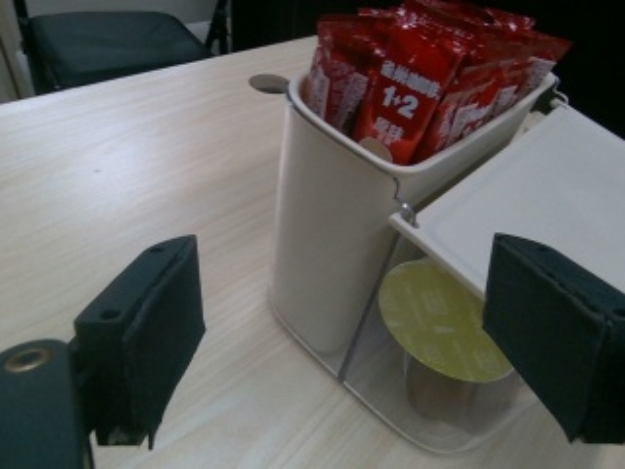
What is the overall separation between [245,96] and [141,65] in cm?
62.8

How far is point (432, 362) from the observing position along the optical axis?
170 millimetres

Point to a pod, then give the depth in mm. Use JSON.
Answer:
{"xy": [442, 323], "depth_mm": 156}

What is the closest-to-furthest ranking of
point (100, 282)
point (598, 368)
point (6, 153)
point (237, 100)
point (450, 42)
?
1. point (598, 368)
2. point (450, 42)
3. point (100, 282)
4. point (6, 153)
5. point (237, 100)

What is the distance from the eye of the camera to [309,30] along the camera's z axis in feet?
4.825

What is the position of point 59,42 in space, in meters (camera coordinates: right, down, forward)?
(-0.573, -0.436, 0.933)

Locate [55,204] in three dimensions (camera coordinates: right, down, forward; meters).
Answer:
(-0.177, -0.021, 0.284)

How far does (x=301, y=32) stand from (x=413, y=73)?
1.492 metres

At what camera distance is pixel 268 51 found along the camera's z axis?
1.764 feet

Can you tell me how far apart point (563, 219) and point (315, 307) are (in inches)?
4.58

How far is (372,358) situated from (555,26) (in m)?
1.054

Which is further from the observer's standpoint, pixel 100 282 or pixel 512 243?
pixel 100 282

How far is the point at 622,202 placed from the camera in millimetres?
196

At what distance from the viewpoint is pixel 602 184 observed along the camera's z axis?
20.1 cm

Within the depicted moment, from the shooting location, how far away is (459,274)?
134mm

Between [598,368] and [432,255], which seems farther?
[432,255]

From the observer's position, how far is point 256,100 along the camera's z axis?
43.9 cm

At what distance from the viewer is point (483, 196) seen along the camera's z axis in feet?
0.543
